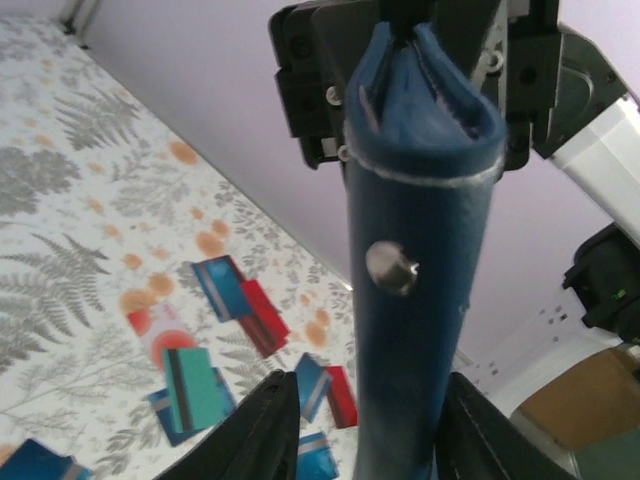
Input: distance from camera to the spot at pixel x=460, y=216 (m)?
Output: 0.048
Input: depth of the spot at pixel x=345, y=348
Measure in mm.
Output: 658
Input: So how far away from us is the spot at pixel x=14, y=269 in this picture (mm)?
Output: 415
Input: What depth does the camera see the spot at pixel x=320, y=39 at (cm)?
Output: 12.8
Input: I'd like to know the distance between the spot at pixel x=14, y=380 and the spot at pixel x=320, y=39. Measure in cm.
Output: 37.7
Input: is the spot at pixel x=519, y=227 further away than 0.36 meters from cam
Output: yes
